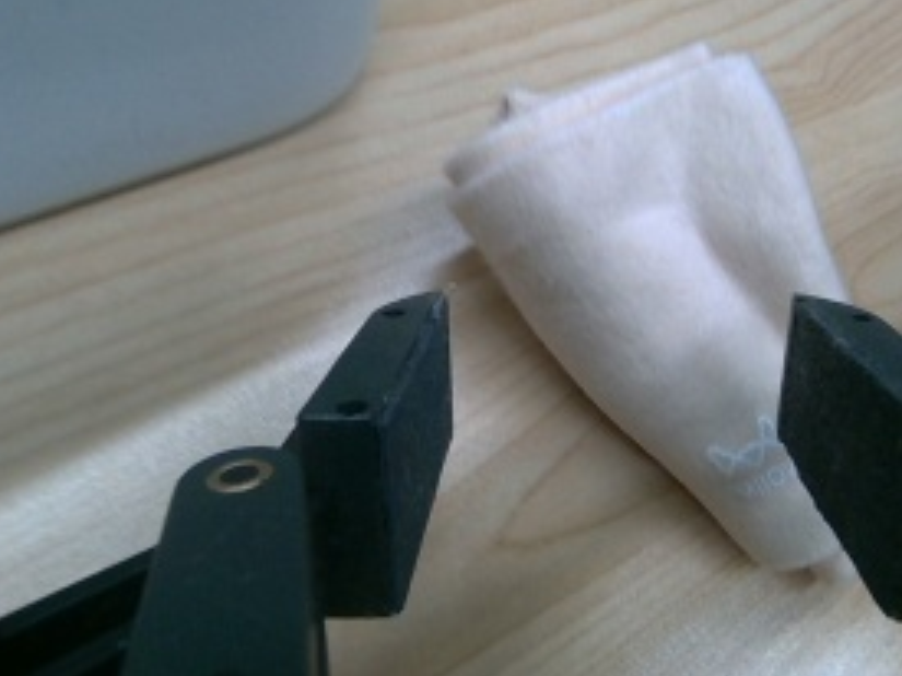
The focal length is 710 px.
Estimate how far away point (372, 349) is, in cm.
7.9
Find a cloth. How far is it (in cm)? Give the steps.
Pixel: (631, 201)
Opposite edges: (588, 389), (823, 232)
Apparent size = sqrt((823 - 588)**2 + (389 - 232)**2) = 283 px
Real size ~ 4.5 cm
Depth = focal length * real size / apparent size = 710 * 4.5 / 283 = 11.3 cm
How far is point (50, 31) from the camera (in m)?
0.094
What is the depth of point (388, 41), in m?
0.165
